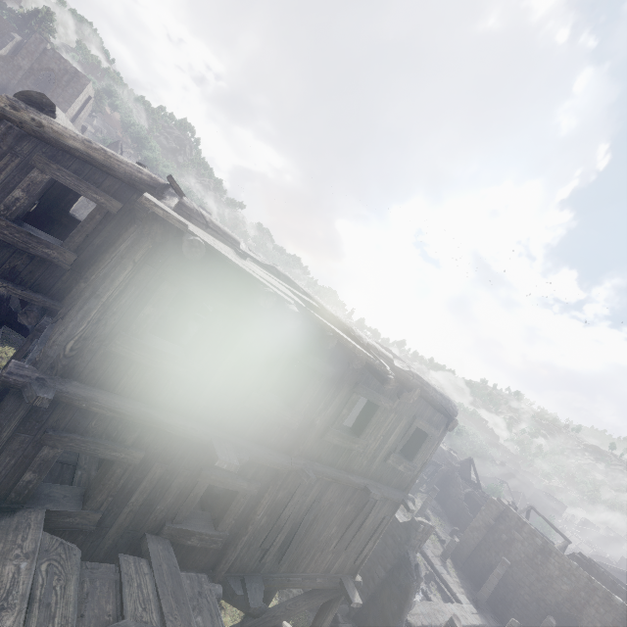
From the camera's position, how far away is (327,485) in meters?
7.27

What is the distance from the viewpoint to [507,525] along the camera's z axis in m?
26.7

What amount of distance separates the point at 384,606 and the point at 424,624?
7.19 meters

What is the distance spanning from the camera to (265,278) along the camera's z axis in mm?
4410

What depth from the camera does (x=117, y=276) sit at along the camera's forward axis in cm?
416

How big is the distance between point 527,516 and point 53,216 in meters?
59.1

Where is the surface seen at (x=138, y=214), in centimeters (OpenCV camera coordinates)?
(-333, -189, 597)

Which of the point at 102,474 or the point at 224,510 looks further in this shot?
the point at 224,510

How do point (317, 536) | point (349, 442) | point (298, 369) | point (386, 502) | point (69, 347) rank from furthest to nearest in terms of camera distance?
point (298, 369), point (386, 502), point (317, 536), point (349, 442), point (69, 347)

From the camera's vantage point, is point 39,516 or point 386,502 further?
point 386,502

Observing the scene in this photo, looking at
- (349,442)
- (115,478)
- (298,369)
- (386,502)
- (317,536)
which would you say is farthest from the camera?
(298,369)

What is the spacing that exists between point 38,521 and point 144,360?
8.02ft

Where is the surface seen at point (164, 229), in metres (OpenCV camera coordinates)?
(-2.03, -1.14, 4.27)

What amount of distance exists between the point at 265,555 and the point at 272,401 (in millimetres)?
3780

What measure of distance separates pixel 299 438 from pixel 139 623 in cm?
351

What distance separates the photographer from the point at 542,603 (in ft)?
76.0

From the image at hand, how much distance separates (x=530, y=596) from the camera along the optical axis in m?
23.8

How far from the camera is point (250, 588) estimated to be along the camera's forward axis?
6.60 meters

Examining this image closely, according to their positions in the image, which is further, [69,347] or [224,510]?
[224,510]

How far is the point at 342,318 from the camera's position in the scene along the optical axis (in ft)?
20.9

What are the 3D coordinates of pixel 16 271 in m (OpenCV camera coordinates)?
(-5.12, -0.72, 5.39)

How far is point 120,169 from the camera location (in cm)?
566

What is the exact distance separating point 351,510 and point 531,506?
4900cm
